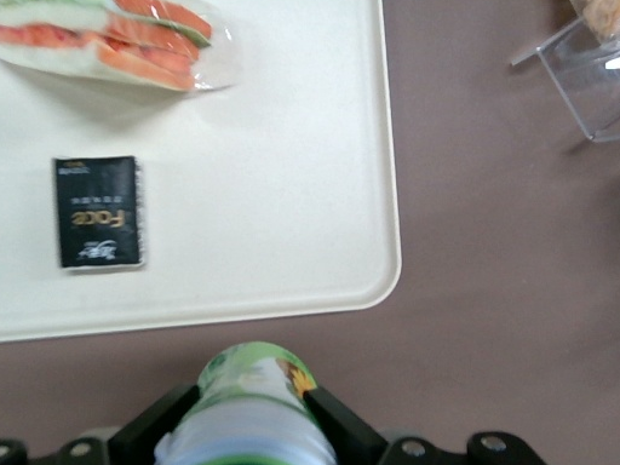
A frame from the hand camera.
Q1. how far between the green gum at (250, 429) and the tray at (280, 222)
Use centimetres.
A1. about 24.3 centimetres

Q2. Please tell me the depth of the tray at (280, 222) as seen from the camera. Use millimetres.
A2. about 339 millimetres

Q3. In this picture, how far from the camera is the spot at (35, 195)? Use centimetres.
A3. about 31.6 centimetres

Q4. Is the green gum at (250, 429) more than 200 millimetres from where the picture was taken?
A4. no

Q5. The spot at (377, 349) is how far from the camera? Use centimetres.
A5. about 35.2 centimetres

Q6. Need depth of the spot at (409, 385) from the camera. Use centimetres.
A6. about 35.6 centimetres

